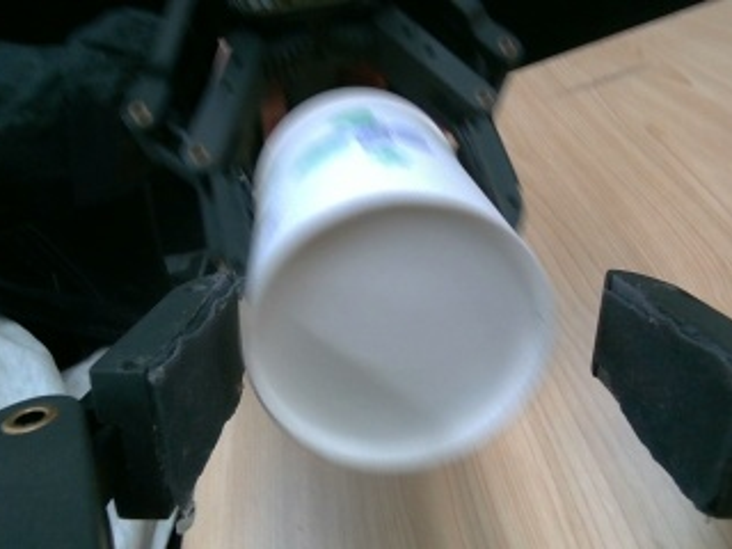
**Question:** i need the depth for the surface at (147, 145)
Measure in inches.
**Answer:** 5.9 in

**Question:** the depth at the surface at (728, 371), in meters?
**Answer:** 0.062 m

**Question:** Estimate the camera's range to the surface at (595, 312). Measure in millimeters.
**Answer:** 266 mm

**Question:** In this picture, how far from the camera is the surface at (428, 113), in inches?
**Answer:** 6.3 in

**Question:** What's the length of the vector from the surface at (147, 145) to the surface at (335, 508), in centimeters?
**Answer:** 18.1 cm

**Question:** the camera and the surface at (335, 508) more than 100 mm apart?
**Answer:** Yes

